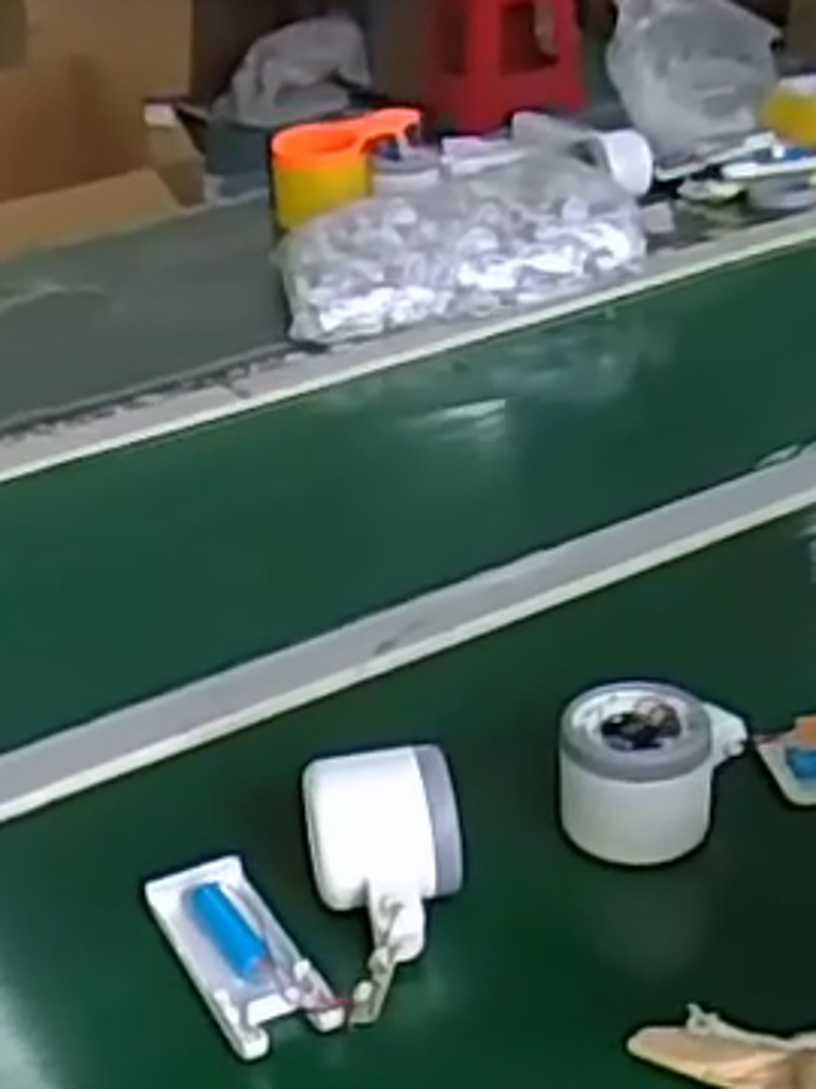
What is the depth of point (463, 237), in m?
1.208
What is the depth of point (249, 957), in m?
0.591
